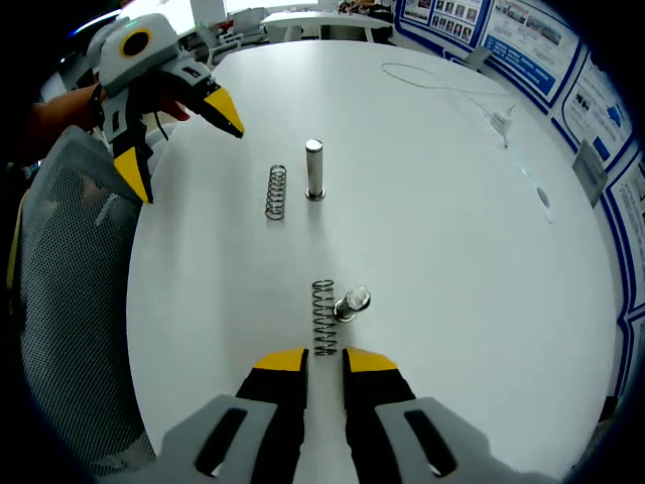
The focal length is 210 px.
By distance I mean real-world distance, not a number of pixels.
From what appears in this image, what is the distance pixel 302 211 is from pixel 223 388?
0.158 m

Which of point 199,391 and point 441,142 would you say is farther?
point 441,142

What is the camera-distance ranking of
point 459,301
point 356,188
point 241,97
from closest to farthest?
point 459,301 → point 356,188 → point 241,97

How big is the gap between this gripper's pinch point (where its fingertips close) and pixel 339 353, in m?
0.015

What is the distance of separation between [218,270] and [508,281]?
27.4cm

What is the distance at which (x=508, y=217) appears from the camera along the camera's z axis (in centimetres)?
18.7

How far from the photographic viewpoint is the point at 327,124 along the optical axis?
22.5 cm

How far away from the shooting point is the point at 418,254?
0.165 metres

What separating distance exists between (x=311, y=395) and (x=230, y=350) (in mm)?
67

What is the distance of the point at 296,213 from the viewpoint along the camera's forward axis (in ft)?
0.576

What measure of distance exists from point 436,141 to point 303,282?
0.795ft

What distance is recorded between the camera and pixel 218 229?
0.168 m

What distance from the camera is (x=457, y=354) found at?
13.4cm

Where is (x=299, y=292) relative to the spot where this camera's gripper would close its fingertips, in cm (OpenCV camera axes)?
(-2.3, -3.1, 2.6)

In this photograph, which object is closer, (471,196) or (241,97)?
(471,196)

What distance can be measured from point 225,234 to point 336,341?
0.124 metres

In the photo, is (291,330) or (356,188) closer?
(291,330)

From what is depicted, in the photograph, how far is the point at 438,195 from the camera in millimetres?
190

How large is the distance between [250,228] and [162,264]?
0.095m

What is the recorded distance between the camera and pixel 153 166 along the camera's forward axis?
0.202 m

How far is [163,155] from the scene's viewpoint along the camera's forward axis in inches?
8.24

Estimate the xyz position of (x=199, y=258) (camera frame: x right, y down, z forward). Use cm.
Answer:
(-10.8, 0.7, 15.8)

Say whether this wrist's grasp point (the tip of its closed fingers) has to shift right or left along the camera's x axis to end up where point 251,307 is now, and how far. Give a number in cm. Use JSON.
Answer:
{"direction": "left", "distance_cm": 5.9}

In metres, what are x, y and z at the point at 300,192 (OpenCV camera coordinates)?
(-0.023, -0.052, 0.184)

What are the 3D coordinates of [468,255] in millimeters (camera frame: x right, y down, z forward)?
(132, 5, 166)

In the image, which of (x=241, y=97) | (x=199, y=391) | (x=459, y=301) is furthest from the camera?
(x=241, y=97)

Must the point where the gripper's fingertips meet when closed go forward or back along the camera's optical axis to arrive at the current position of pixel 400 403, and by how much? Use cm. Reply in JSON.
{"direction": "back", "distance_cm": 7.3}
